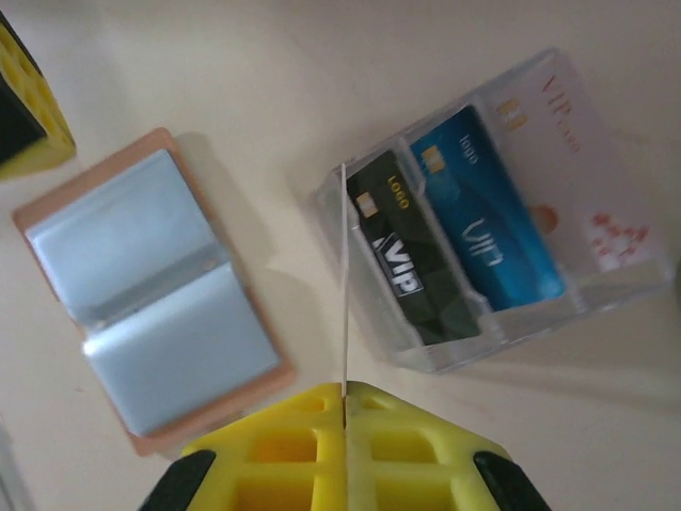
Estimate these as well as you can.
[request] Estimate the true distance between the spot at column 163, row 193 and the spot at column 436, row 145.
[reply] About 14.5 cm, straight-line.
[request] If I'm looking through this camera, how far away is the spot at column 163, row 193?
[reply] It's about 22.6 cm away.
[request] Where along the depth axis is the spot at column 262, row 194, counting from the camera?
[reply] I'd say 23.1 cm.
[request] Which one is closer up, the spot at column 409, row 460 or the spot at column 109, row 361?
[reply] The spot at column 409, row 460, by the look of it.
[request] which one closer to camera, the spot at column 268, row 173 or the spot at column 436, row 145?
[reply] The spot at column 436, row 145.
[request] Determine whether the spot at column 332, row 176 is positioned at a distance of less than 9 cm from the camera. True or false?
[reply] False.
